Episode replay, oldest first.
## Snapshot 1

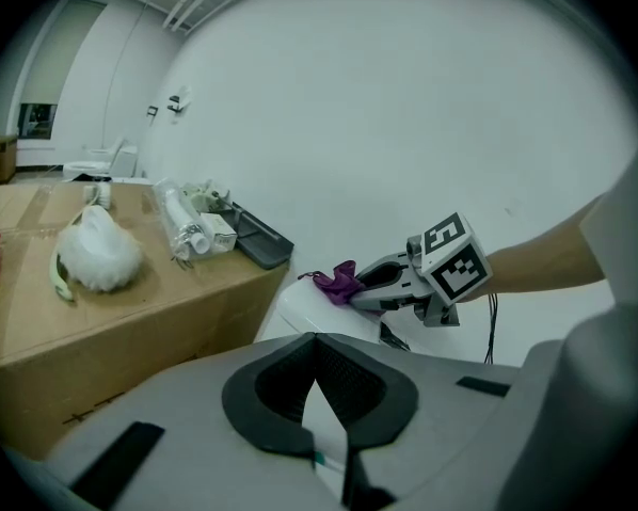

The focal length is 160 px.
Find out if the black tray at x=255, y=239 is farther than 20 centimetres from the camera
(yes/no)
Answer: Yes
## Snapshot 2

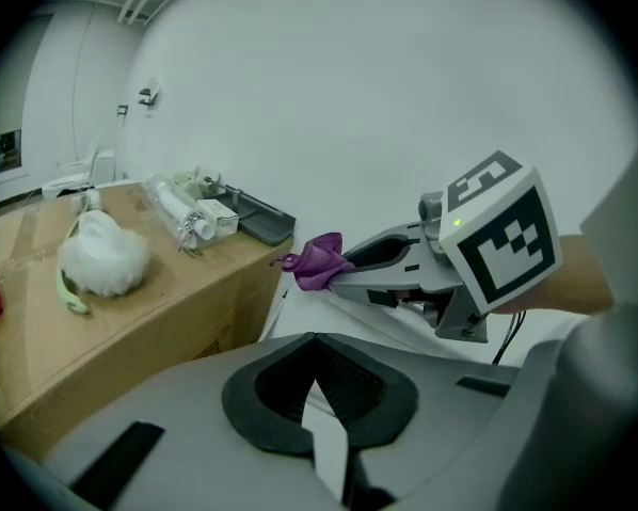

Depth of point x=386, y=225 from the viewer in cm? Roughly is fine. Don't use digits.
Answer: Thirty-seven centimetres
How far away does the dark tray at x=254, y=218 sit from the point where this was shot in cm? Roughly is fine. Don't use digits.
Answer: Forty-five centimetres
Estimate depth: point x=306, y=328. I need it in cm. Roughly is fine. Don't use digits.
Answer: Twenty-six centimetres
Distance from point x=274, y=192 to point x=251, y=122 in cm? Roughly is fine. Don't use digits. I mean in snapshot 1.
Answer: Thirty centimetres
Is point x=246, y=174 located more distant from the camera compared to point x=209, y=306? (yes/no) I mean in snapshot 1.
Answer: Yes
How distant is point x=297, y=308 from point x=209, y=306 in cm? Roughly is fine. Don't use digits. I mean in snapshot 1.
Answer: Seventeen centimetres
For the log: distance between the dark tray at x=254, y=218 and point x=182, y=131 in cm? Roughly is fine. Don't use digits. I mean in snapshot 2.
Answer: Sixty-one centimetres
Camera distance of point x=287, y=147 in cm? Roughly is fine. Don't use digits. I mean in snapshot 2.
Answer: Thirty-eight centimetres
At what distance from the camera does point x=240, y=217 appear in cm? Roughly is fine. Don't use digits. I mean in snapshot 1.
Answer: Thirty-eight centimetres
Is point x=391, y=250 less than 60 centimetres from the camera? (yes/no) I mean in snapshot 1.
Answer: Yes
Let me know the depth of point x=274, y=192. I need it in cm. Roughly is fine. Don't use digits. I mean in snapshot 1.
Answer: Forty-four centimetres
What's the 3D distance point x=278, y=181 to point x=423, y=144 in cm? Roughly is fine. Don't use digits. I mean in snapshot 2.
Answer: Thirty-seven centimetres
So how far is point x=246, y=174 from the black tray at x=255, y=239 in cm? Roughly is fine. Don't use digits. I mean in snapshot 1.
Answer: Twenty-three centimetres
